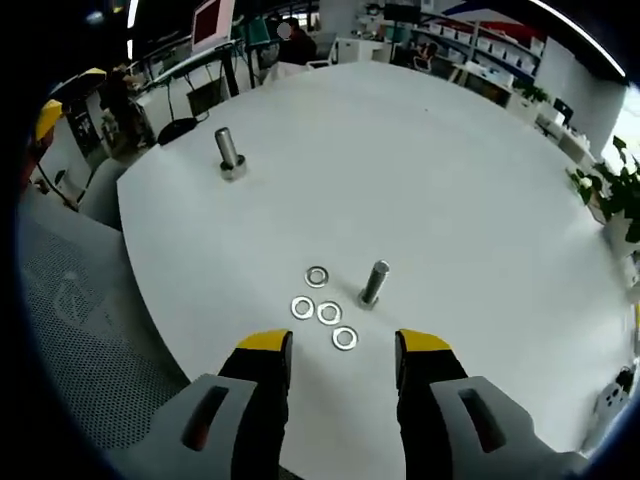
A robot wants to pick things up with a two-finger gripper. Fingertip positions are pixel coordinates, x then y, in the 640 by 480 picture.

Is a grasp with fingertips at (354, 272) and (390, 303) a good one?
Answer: Yes

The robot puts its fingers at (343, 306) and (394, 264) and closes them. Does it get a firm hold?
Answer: Yes

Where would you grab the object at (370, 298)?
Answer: [[346, 313], [396, 263]]

